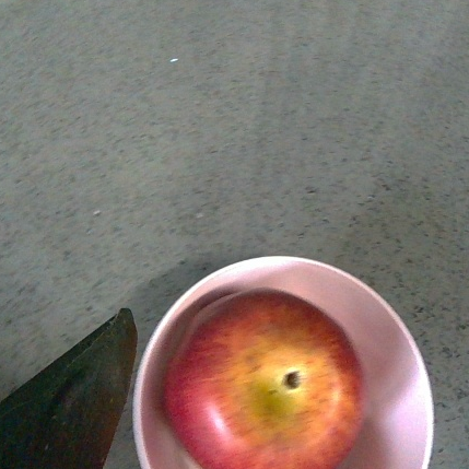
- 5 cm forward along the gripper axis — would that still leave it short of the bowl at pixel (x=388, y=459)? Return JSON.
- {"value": false}
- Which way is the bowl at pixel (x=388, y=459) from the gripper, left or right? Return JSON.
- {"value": "right"}
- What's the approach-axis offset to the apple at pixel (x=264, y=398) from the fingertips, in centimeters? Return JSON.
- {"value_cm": 1.7}
